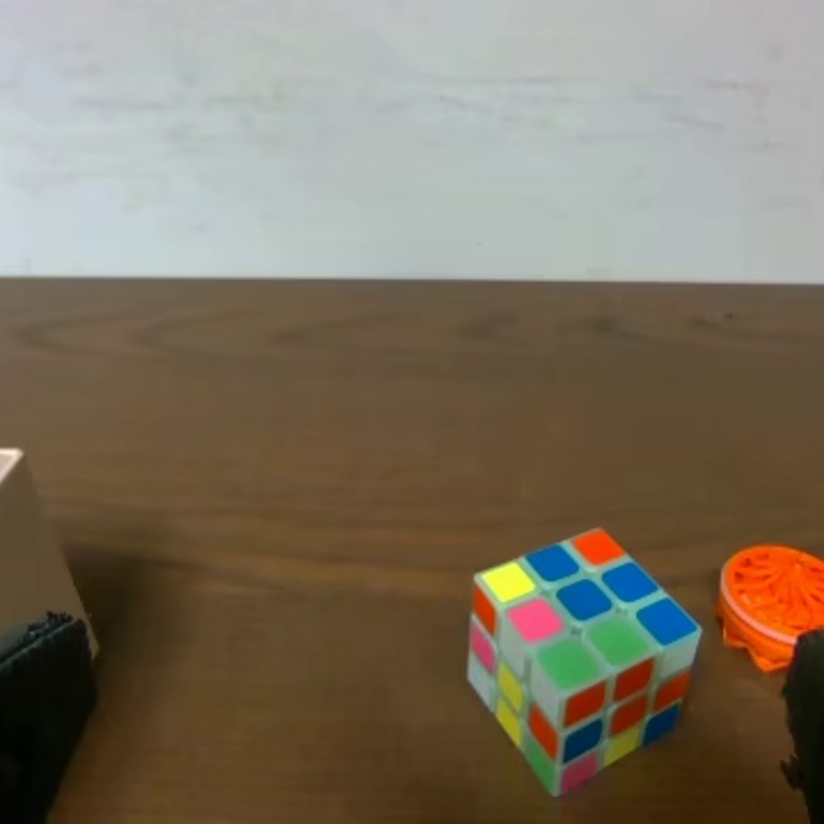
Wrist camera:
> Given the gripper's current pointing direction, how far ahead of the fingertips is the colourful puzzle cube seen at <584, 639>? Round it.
11cm forward.
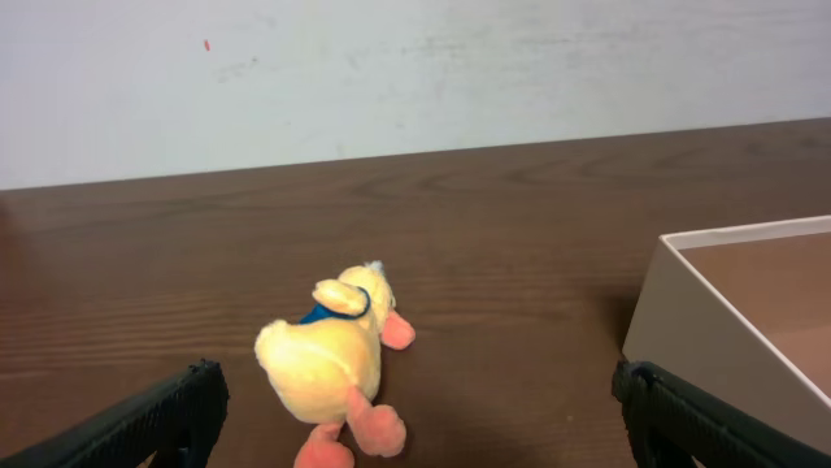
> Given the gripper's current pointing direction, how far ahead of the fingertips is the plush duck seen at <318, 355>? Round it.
12cm forward.
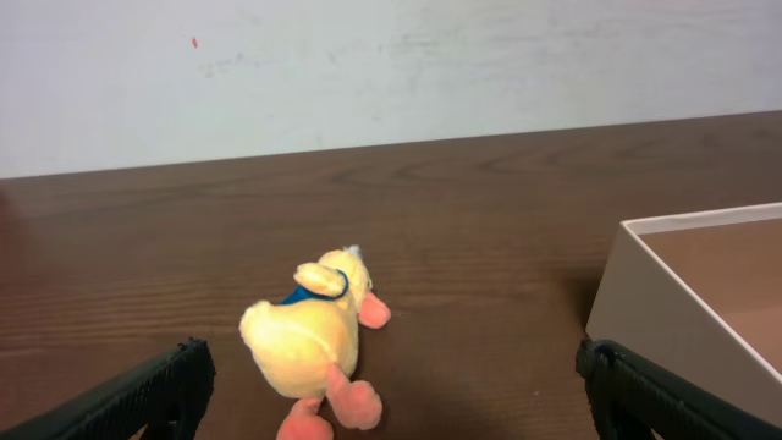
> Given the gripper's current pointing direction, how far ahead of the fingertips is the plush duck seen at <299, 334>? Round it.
12cm forward.
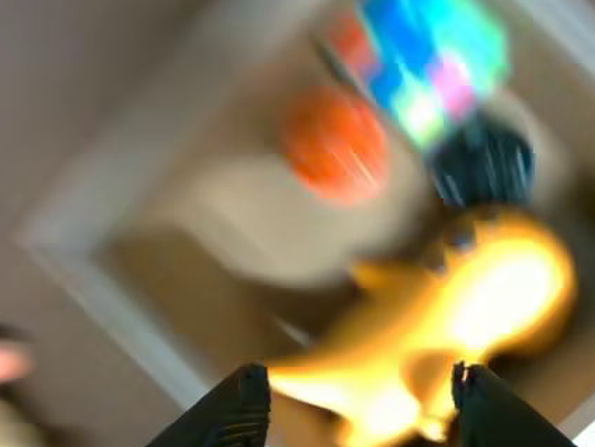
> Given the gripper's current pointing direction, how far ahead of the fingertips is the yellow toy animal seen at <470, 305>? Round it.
9cm forward.
